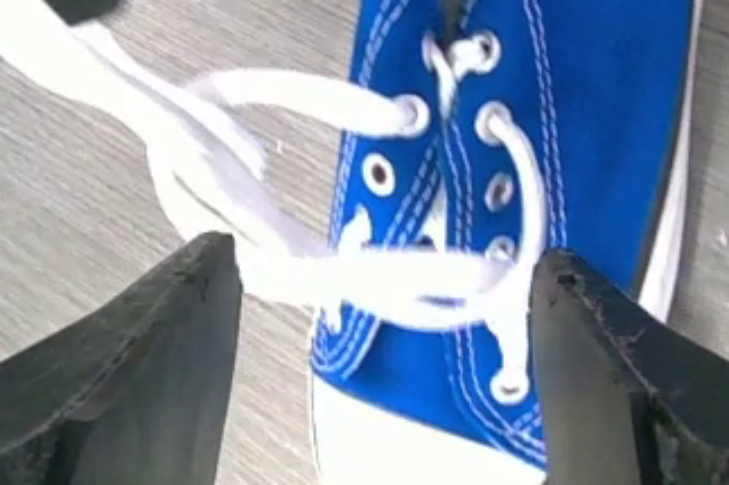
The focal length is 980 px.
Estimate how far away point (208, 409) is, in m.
0.128
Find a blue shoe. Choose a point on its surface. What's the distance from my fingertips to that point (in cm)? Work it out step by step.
Where the fingertips would meet: at (380, 262), depth ≈ 14.9 cm
Blue shoe: at (545, 165), depth ≈ 22.3 cm
Ahead = object depth - fingertip depth = 22.3 - 14.9 = 7.4 cm
Right of the fingertips ≈ 3.6 cm
Down from the fingertips ≈ -1.4 cm
Total distance = sqrt(ahead^2 + right^2 + down^2) = sqrt(7.4^2 + 3.6^2 + (-1.4)^2) = 8.3 cm
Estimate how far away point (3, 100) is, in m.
0.368
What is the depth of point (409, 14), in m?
0.210
